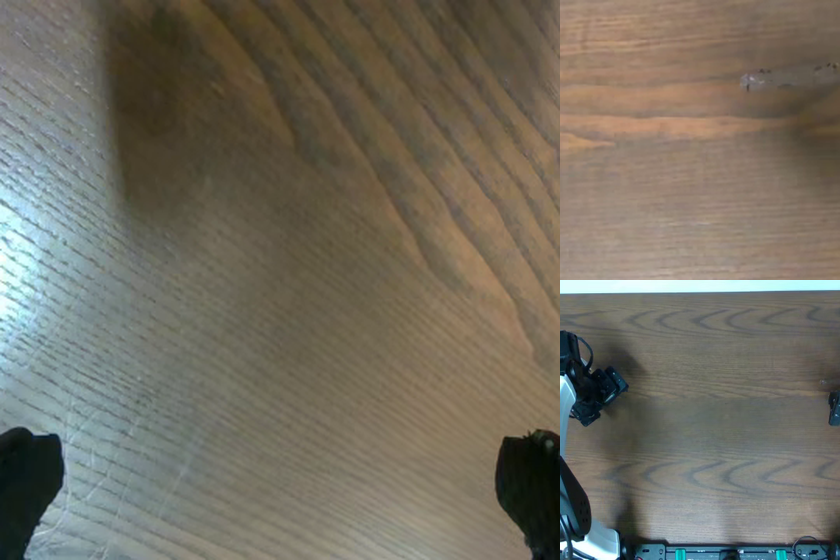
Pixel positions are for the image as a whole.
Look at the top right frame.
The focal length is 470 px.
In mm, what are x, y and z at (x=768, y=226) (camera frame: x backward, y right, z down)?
(-317, 46, 58)

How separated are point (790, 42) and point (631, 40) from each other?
0.415 ft

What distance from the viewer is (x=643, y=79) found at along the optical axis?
361mm

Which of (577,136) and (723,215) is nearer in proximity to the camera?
(723,215)

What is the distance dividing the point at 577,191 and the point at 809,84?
0.187 meters

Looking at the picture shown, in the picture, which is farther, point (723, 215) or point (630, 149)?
point (630, 149)

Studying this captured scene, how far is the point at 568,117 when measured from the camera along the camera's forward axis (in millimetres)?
358

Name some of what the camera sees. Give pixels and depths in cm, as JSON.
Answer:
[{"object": "small pale scuff", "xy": [796, 79], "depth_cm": 34.6}]

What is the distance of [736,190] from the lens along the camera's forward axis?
0.326 metres

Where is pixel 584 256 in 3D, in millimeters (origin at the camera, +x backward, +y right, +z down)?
(-325, -79, 80)

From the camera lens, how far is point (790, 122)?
0.336m

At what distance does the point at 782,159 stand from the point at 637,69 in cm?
13.2

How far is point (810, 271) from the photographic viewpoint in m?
0.305

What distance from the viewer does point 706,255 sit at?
0.316 metres

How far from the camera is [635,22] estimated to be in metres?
0.378

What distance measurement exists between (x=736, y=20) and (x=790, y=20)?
0.141 ft

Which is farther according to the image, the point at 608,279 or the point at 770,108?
the point at 770,108

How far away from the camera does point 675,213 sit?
0.327m
